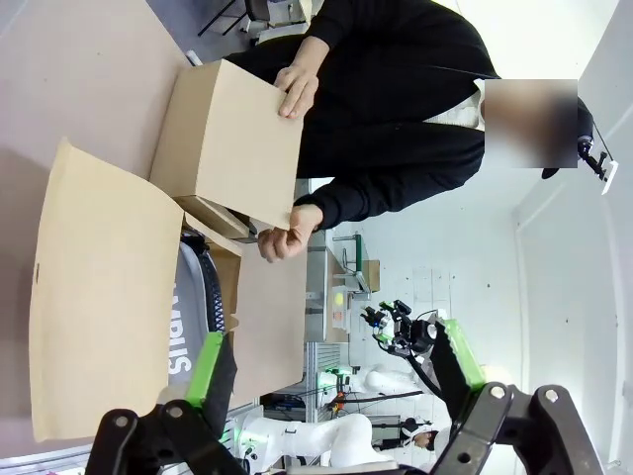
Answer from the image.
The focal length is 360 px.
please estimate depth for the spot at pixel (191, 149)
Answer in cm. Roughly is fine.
45 centimeters
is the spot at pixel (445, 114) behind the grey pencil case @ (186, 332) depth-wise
yes
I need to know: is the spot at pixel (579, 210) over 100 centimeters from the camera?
yes
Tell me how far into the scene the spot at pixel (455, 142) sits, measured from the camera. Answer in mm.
746 millimeters
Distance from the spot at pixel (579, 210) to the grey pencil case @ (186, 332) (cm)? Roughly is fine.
301 centimeters
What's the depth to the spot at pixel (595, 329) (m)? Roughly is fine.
2.09 meters
